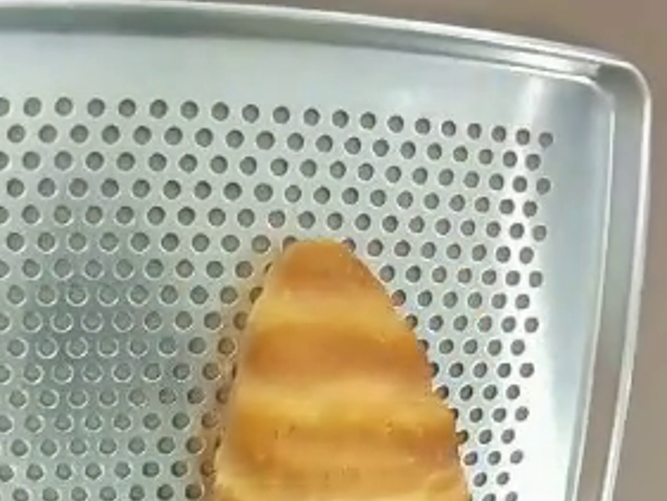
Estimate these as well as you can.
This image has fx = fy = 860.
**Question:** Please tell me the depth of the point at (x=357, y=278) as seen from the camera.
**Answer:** roughly 8.2 inches

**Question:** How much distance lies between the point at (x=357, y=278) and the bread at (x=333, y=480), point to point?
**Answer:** roughly 1.9 inches

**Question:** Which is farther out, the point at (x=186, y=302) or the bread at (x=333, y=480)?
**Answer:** the point at (x=186, y=302)

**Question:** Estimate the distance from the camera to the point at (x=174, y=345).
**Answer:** roughly 8.9 inches

